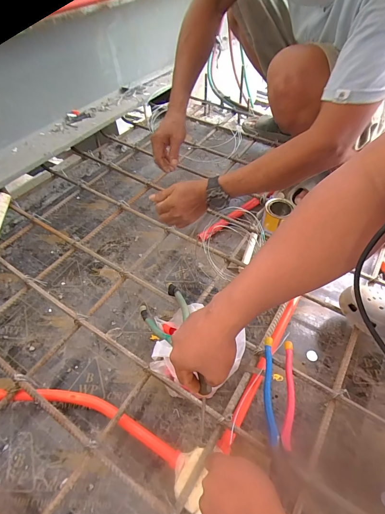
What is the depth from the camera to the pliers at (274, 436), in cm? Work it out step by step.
Edge pixels: (285, 342), (284, 485)
Physical size across the line of sight ~ 25.2 cm
Size in the image = sqrt((285 - 284)**2 + (485 - 342)**2) = 143 px
Focal length ~ 280 px
Depth = focal length * physical size / size in the image = 280 * 25.2 / 143 = 49.3 cm
